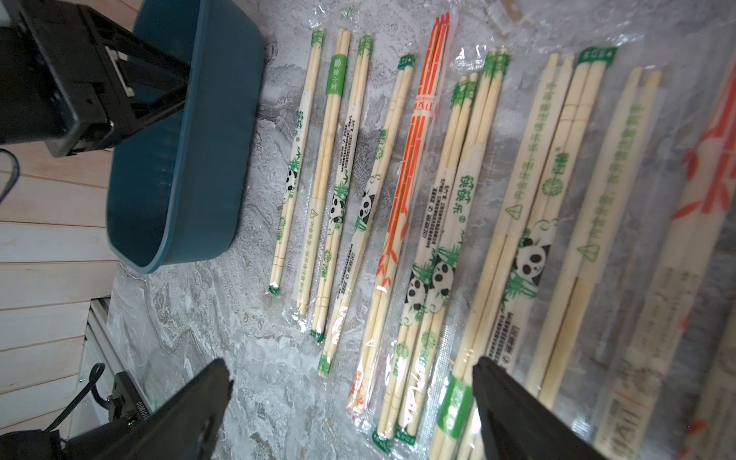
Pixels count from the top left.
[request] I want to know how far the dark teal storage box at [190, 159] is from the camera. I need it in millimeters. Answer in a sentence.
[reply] The depth of the dark teal storage box at [190, 159] is 192 millimeters.
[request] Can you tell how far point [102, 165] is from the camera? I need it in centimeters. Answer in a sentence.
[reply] The range from the camera to point [102, 165] is 46.8 centimeters.
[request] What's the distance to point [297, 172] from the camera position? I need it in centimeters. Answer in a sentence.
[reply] The distance between the lens and point [297, 172] is 20.8 centimeters.
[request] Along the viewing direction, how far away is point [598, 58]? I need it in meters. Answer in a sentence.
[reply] The depth of point [598, 58] is 0.112 meters.
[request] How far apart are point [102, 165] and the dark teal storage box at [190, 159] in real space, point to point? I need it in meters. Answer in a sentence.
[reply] The actual distance between point [102, 165] and the dark teal storage box at [190, 159] is close to 0.439 meters.
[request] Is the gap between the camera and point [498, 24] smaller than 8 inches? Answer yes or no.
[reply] Yes.
